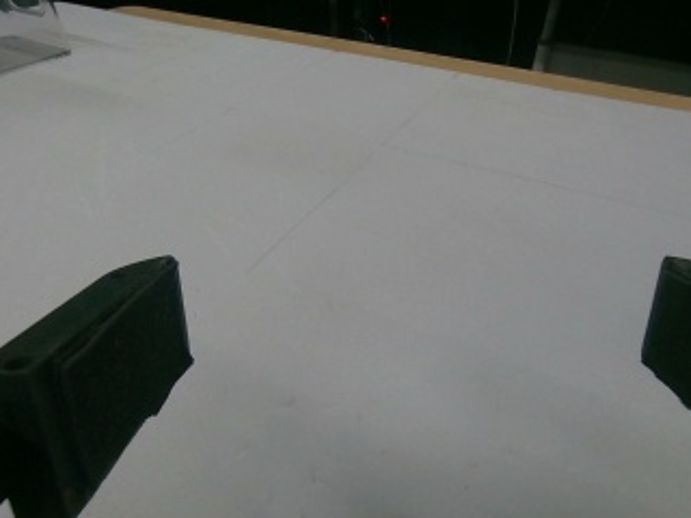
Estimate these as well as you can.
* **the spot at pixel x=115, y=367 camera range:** 7.0 centimetres
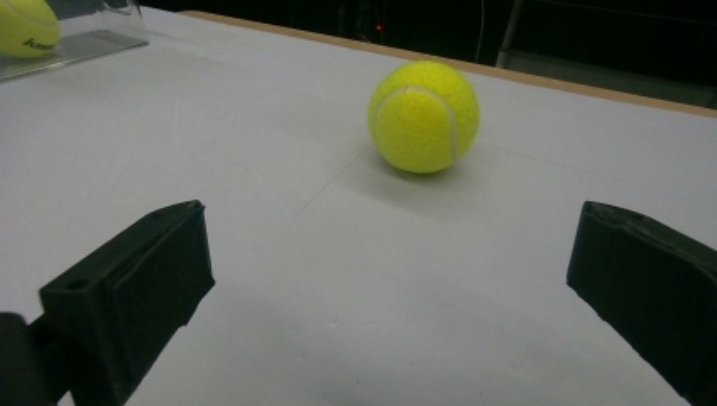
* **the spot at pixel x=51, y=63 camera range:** 35.2 centimetres
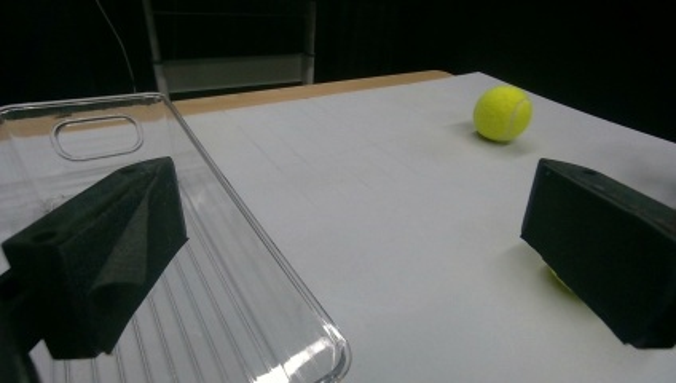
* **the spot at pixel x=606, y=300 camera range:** 6.9 centimetres
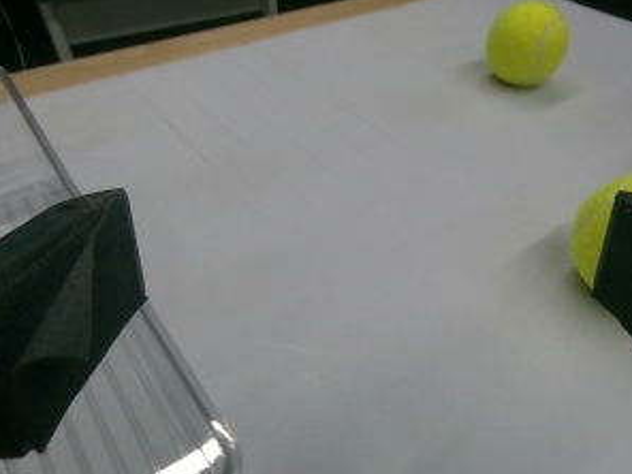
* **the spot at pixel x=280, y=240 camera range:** 26.1 centimetres
